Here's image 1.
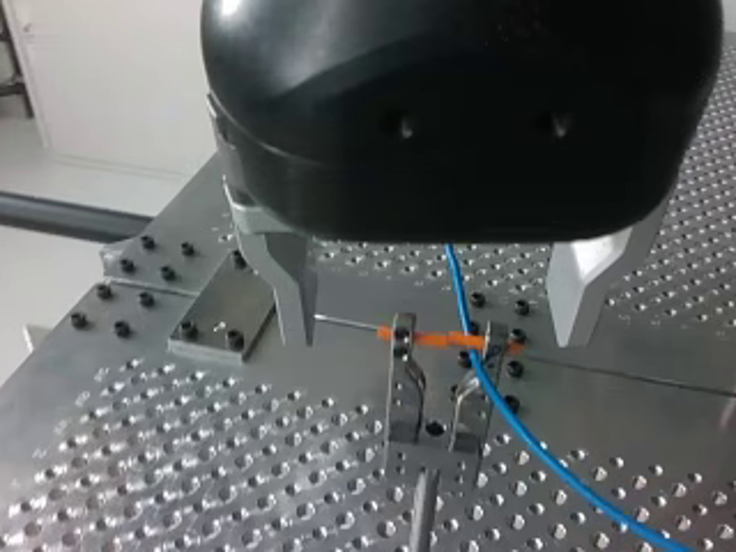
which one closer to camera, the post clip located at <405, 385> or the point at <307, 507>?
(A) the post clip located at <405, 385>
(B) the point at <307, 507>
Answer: A
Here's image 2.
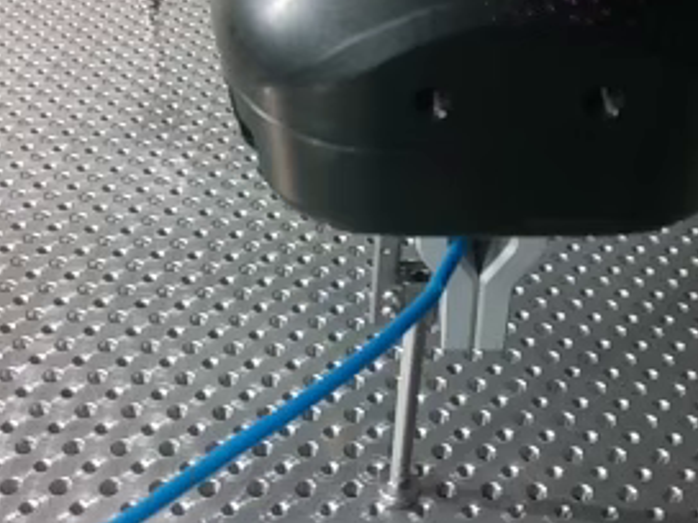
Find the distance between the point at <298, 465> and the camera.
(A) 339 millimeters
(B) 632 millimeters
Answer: A
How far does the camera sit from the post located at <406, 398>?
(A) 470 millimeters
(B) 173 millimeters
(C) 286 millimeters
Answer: C
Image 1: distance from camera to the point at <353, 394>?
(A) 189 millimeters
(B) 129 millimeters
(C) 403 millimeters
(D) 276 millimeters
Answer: C
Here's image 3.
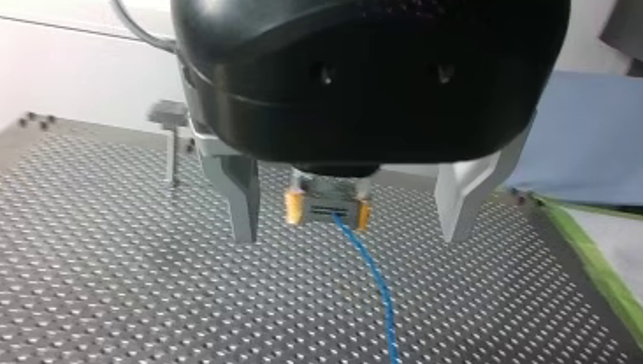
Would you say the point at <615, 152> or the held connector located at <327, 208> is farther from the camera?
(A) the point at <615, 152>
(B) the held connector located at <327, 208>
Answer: A
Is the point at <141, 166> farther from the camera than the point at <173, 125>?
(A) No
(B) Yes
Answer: B
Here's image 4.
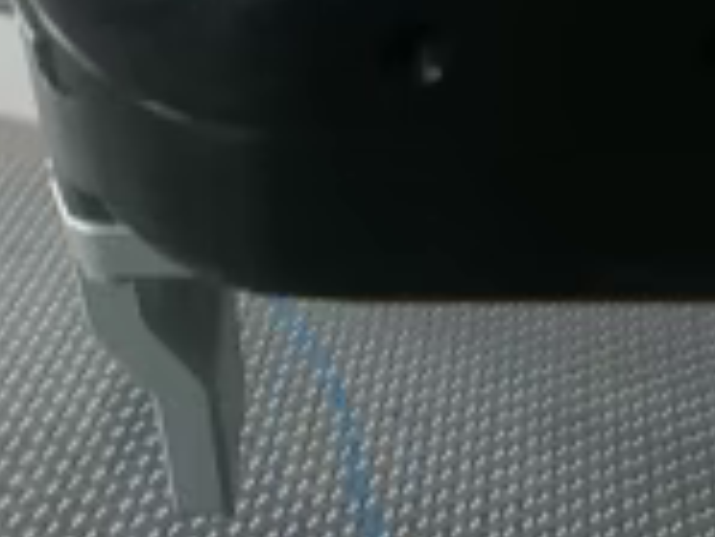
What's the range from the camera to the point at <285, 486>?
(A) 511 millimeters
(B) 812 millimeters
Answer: B
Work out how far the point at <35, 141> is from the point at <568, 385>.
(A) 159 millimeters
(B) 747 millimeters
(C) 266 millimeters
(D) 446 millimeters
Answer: D
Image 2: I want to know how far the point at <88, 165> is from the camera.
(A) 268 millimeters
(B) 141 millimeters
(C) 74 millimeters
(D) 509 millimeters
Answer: D
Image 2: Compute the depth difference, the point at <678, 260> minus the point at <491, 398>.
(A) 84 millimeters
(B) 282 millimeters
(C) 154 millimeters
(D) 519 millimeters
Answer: A
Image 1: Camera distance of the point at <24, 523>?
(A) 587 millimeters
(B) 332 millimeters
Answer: B
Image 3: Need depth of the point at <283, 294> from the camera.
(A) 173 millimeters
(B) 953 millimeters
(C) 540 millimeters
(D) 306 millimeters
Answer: C
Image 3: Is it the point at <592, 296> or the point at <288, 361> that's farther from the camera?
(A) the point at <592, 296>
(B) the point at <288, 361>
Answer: A
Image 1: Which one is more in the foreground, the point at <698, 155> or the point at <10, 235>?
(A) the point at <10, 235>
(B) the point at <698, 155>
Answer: B
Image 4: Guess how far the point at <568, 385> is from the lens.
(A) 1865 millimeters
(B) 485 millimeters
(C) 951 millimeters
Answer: C
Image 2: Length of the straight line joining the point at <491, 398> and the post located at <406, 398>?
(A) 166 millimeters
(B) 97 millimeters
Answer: B
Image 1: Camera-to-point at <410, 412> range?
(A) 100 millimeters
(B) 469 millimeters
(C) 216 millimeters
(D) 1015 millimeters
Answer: C
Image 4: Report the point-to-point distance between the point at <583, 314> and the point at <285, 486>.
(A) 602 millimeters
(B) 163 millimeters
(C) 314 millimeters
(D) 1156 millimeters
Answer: C
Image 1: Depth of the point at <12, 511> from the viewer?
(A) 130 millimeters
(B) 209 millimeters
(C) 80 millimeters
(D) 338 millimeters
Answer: D
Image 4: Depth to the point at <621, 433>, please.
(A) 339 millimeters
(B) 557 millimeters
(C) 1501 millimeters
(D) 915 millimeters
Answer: D
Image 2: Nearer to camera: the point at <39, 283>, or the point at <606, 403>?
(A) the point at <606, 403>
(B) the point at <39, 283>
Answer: A
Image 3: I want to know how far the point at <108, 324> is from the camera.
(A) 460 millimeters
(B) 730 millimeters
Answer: A
